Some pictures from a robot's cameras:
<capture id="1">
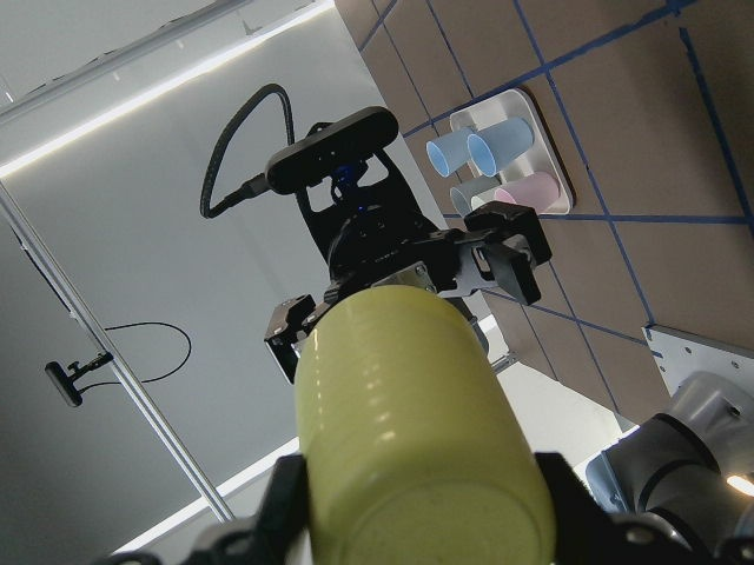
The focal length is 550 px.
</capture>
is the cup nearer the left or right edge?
right
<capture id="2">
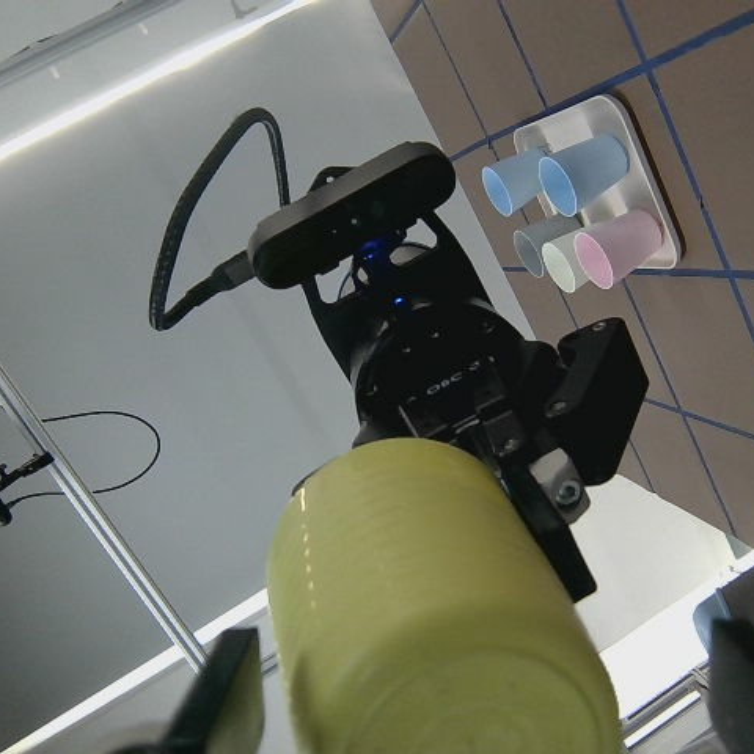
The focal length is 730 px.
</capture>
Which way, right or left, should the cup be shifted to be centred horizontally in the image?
left
